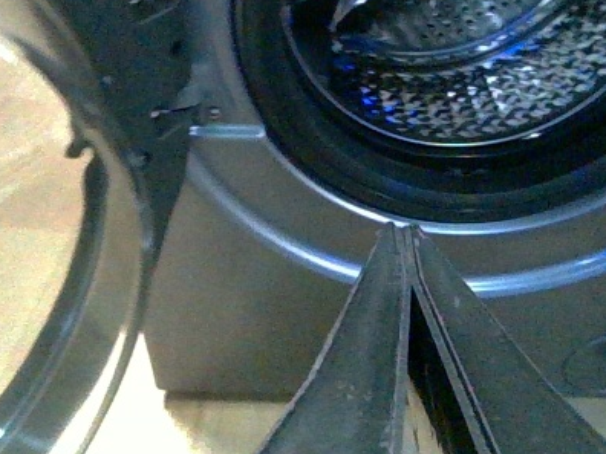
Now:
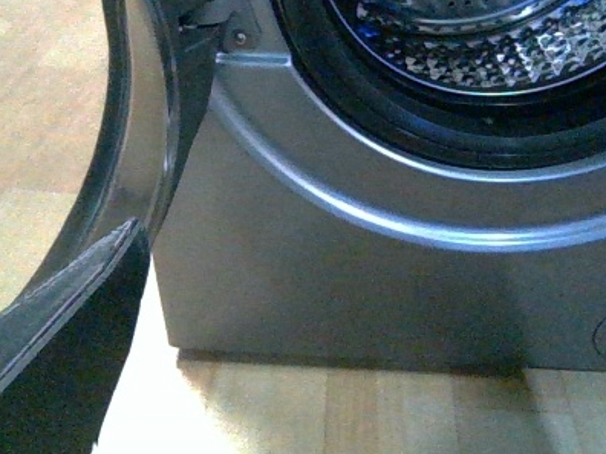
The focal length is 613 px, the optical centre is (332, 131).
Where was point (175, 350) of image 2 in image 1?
[162, 392]
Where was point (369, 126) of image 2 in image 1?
[341, 186]
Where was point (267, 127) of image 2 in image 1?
[242, 191]
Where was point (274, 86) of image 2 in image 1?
[248, 155]
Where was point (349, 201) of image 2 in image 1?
[324, 254]
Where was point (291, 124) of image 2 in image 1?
[266, 188]
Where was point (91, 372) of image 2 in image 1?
on the gripper
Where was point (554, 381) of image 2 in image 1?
hidden
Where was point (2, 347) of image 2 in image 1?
on the gripper
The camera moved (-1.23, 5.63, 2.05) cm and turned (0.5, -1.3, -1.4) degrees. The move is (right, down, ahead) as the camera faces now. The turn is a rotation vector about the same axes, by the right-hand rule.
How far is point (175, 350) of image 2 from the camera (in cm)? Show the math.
In image 1: (162, 392)
Lens distortion: small
With the camera's turn undone = (162, 392) rotated by (-0.5, 1.3, 1.4) degrees = (170, 393)
Parallax in y = 393 - 350 = 43 px
Pixels from centre = 393 - 131 = 262 px
Depth = (focal length * move down - pixels from centre * move ahead) / parallax = (613 * 5.63 - 262 * 2.05) / 43 = (3451.19 - 537.1) / 43 = 2914.09 / 43 = 67.8 cm
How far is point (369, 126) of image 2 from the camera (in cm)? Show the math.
In image 1: (341, 186)
Lens distortion: small
With the camera's turn undone = (341, 186) rotated by (-0.5, 1.3, 1.4) degrees = (354, 192)
Parallax in y = 192 - 126 = 66 px
Pixels from centre = 192 - 131 = 61 px
Depth = (focal length * move down - pixels from centre * move ahead) / parallax = (613 * 5.63 - 61 * 2.05) / 66 = (3451.19 - 125.05) / 66 = 3326.14 / 66 = 50.4 cm
